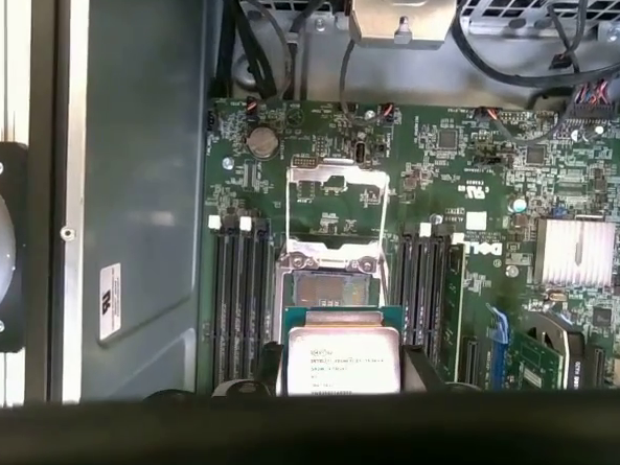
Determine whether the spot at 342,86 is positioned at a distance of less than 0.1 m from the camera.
no
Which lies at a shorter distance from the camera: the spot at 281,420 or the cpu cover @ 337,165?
the spot at 281,420
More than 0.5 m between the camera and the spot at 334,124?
no
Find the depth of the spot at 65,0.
0.130 m
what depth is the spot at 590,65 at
0.279 m
